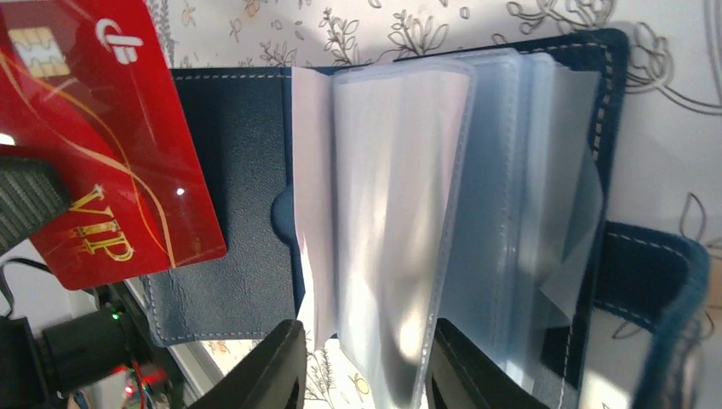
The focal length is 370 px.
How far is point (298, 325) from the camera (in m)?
0.088
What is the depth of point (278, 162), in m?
0.124
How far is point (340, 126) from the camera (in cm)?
10.5
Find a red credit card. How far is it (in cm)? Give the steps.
Location: (91, 110)
Endpoints: (25, 156), (181, 107)
Apparent size = √((181 - 25)² + (156 - 107)²) = 164 px
Actual size ≈ 4.4 cm
Distance from the camera = focal length × actual size / apparent size = 370 × 4.4 / 164 = 9.9 cm
